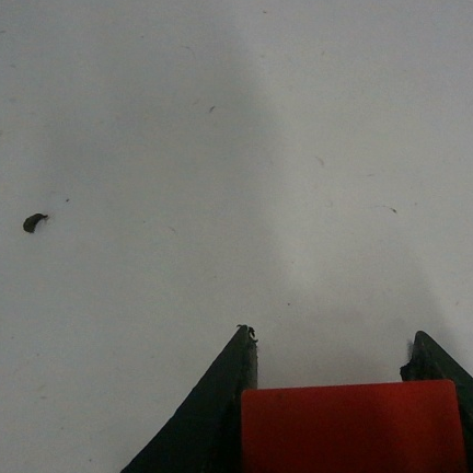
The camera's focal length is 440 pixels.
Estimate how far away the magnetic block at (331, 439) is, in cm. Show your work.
Actual size ≈ 3.4 cm
Edge pixels: (242, 439), (462, 439)
Size in pixels = 462 - 242 = 220 px
Depth = focal length · actual size / size in pixels = 440 · 3.4 / 220 = 6.8 cm
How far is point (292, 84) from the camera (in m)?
0.14
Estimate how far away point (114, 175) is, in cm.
12.3
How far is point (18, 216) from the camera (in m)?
0.12
